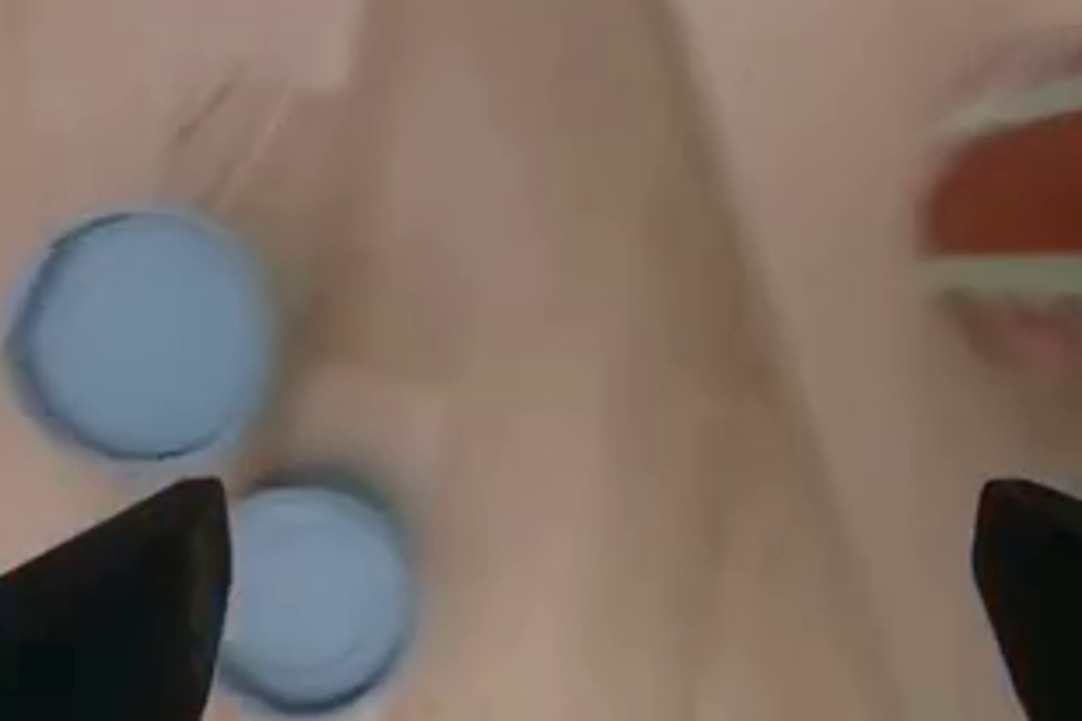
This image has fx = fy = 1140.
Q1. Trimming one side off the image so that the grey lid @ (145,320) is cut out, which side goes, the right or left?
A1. Left

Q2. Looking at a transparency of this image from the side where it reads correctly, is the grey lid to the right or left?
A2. Left

